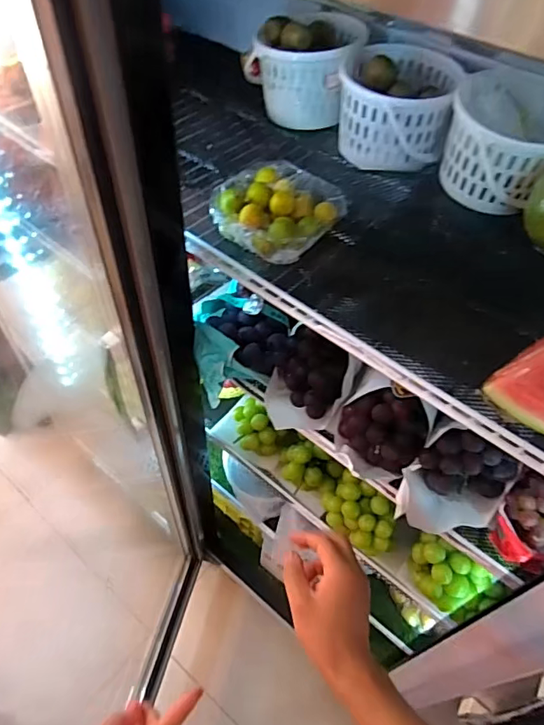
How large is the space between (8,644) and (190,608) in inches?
23.39

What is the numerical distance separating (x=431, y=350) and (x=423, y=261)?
0.141 metres

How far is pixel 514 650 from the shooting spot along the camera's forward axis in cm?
59.6

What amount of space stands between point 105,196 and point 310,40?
506 millimetres

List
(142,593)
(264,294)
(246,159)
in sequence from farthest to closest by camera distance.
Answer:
(142,593), (246,159), (264,294)

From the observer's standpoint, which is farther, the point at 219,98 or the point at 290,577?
the point at 219,98

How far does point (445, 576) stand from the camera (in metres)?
0.748

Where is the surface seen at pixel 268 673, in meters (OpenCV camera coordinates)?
(-0.011, 0.863, 1.372)

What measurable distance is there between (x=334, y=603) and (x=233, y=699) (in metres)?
1.160

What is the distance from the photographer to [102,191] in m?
0.491

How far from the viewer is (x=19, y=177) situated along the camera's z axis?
1021mm

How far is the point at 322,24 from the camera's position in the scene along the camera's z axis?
858 mm

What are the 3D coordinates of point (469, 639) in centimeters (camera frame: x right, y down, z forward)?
(26.4, 37.2, 67.1)

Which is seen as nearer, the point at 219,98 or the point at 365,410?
the point at 365,410

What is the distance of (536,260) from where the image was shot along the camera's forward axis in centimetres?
66.4

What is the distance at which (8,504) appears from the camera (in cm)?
162.9

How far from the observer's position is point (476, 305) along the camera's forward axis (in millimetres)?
591

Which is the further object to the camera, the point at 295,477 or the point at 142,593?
the point at 142,593

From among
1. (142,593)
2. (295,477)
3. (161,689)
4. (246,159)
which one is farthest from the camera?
(142,593)

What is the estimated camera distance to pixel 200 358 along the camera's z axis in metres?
0.738

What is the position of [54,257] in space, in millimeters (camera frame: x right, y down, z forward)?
(-518, -250, 1177)

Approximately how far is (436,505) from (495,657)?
19.3 centimetres

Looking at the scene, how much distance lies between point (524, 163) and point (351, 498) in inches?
21.70
